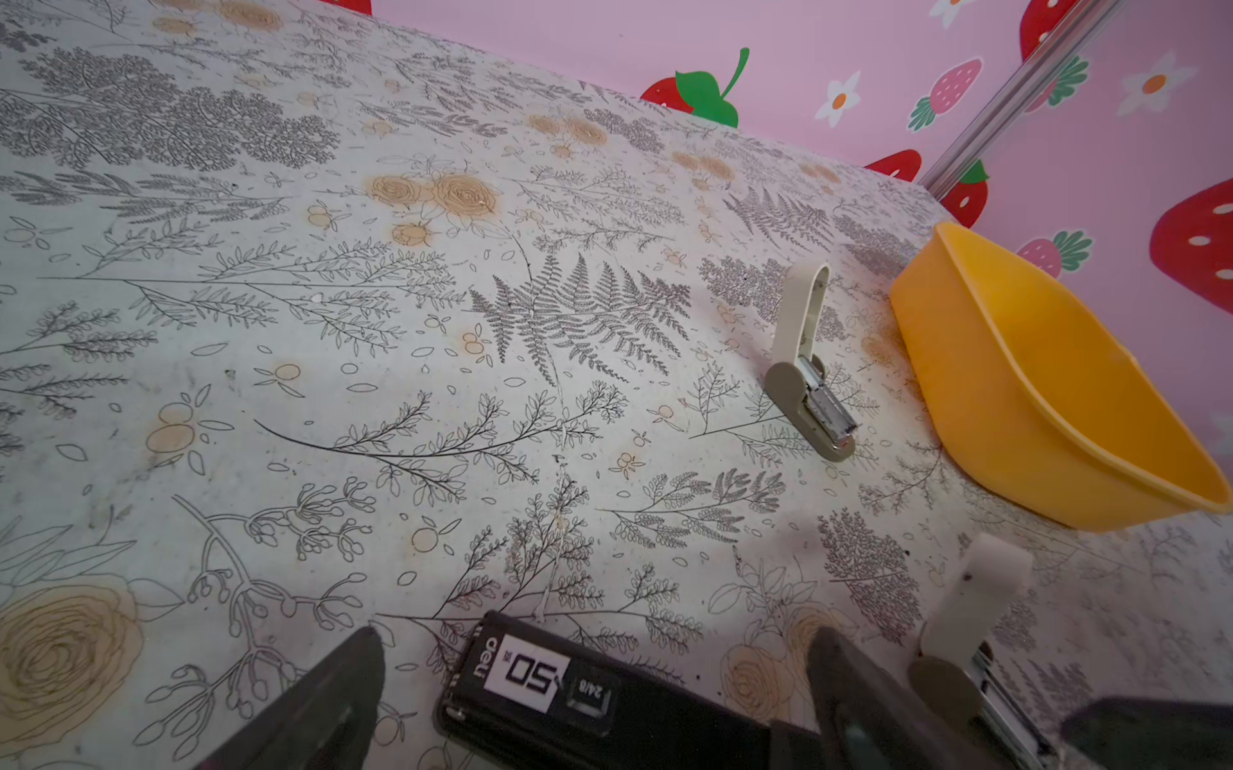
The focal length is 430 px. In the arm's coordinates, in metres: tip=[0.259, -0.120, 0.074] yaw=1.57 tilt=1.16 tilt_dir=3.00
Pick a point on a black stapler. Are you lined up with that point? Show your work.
Black stapler: pixel (533, 680)
Spot straight below the gripper: (549, 683)
Error right in the picture ≈ -0.005 m
Error up in the picture ≈ 0.001 m
Picture right, in the arm's axes = (cos(yaw), sin(yaw)) = (cos(1.57), sin(1.57)) = (0.001, 1.000)
Picture up, in the arm's axes = (-sin(yaw), cos(yaw)) = (-1.000, 0.001)
Move = error right * picture right + error up * picture up = -0.005 * (0.001, 1.000) + 0.001 * (-1.000, 0.001) = (-0.001, -0.005) m
Target = tip + move = (0.259, -0.120) + (-0.001, -0.005) = (0.258, -0.125) m
Length of the move = sqrt((-0.001)^2 + (-0.005)^2) = 0.005 m
Lined up (within 0.02 m)? 0.005 < 0.02, so yes
